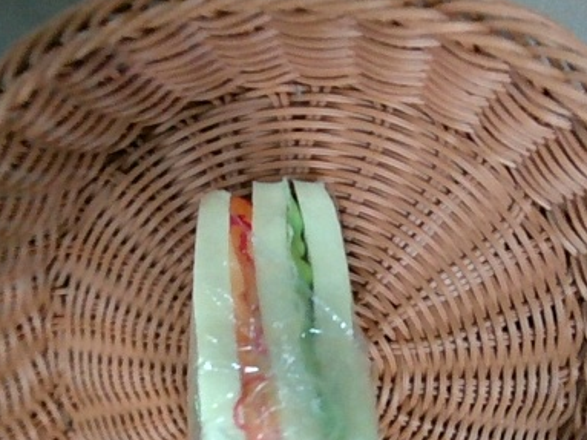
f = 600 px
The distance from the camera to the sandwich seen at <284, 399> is seventeen centimetres.
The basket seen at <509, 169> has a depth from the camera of twenty-one centimetres.
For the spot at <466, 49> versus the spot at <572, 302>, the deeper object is the spot at <572, 302>.
